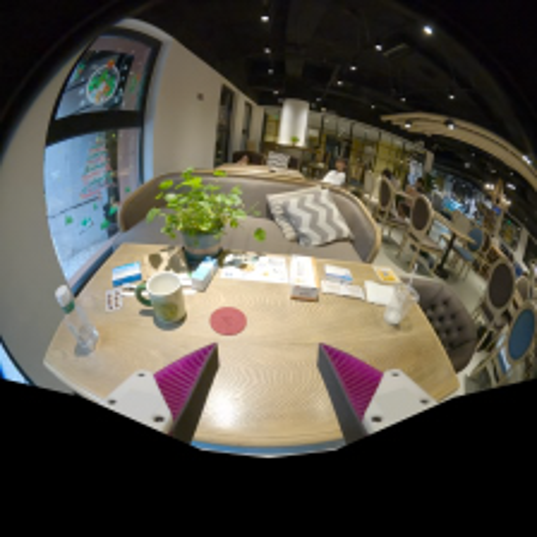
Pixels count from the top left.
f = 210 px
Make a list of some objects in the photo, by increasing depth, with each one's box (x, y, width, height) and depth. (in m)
- white mug: [137, 271, 50, 53]; 0.405 m
- clear plastic cup: [384, 283, 36, 43]; 0.473 m
- red round coaster: [211, 307, 36, 29]; 0.481 m
- green potted plant: [146, 168, 103, 93]; 0.553 m
- small cardboard box: [290, 257, 29, 45]; 0.604 m
- white paper sheet: [364, 280, 29, 24]; 0.634 m
- gray sofa: [115, 170, 266, 94]; 1.230 m
- gray chevron pillow: [283, 189, 69, 58]; 1.348 m
- round back chair: [410, 194, 24, 46]; 1.939 m
- round back chair: [379, 177, 17, 36]; 2.522 m
- gray chevron pillow: [266, 151, 24, 17]; 3.521 m

